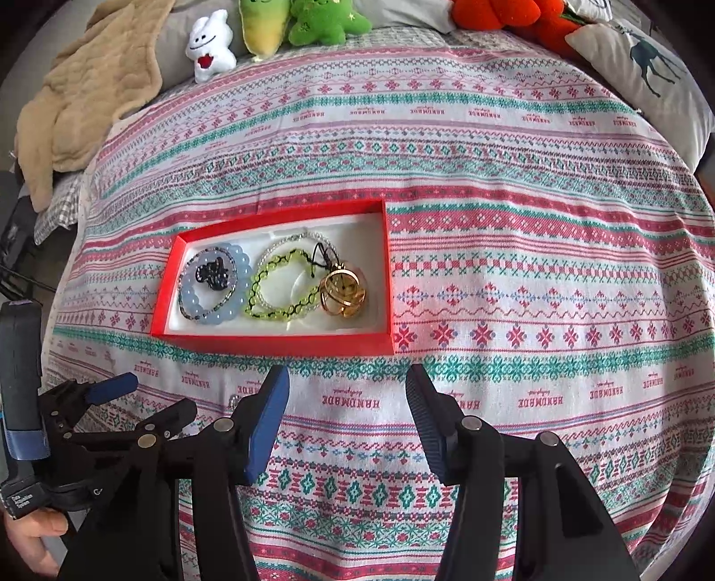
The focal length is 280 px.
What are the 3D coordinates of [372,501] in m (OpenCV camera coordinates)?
(0.016, 0.134, 0.150)

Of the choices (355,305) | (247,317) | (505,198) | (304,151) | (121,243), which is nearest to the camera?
(355,305)

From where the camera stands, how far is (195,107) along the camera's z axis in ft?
1.06

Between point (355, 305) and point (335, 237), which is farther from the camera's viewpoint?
point (335, 237)

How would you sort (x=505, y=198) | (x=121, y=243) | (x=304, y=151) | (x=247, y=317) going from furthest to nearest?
(x=121, y=243)
(x=304, y=151)
(x=505, y=198)
(x=247, y=317)

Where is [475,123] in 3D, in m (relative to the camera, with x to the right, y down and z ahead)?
(0.146, -0.208, 0.245)

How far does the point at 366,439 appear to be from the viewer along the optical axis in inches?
6.76

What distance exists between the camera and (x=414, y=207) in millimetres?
225

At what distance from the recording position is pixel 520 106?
0.746 feet

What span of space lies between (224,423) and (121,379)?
207mm

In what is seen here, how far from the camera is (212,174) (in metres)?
0.28

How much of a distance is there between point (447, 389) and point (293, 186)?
22.4 cm

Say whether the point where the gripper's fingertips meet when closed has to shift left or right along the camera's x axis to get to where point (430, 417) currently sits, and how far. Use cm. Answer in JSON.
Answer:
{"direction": "right", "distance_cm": 2.5}

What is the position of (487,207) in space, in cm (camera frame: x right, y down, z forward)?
(11.8, -8.2, 20.4)

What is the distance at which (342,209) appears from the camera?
0.18 metres

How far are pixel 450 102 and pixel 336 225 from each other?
237 mm

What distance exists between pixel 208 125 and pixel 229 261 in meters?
0.30

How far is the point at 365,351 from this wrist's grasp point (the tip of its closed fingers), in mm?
50

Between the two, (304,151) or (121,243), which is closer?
(304,151)

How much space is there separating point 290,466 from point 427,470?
3.93 inches

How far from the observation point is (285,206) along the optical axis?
0.25 meters

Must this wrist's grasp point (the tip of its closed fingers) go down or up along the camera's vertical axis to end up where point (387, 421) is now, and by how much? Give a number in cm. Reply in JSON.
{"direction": "down", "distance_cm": 4.5}

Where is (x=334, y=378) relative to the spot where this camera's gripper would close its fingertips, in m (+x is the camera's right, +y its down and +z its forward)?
(-0.011, 0.017, 0.058)

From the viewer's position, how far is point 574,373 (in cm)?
15.5

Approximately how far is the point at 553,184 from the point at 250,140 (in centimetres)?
35.8

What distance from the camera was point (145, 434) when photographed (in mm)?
64

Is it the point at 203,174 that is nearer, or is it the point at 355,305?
the point at 355,305
